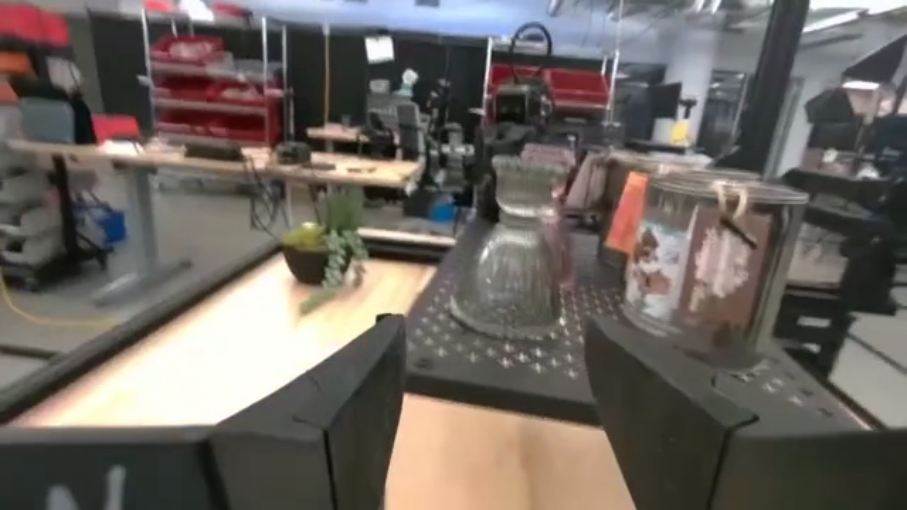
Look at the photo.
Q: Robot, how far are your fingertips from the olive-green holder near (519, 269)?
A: 14.2 centimeters
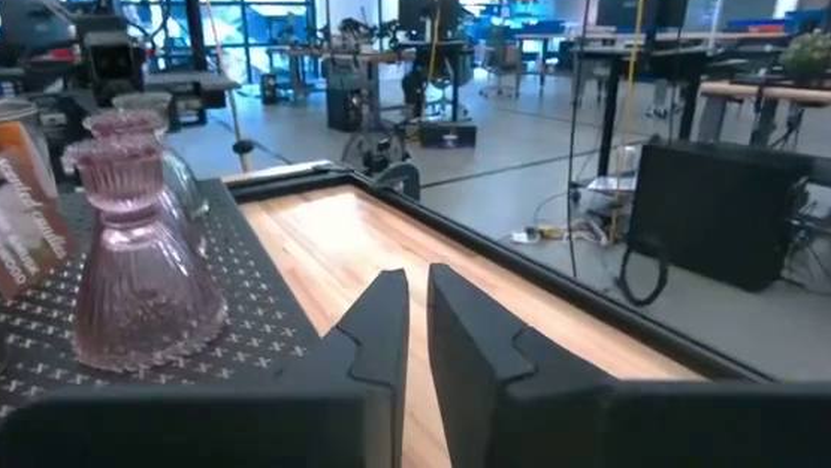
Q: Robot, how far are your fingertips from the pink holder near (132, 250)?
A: 15.6 centimeters
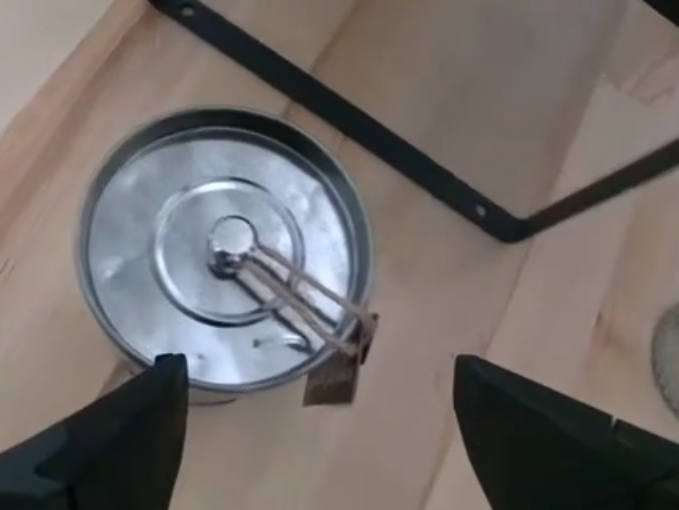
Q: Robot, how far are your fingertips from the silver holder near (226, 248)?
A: 4.1 centimeters
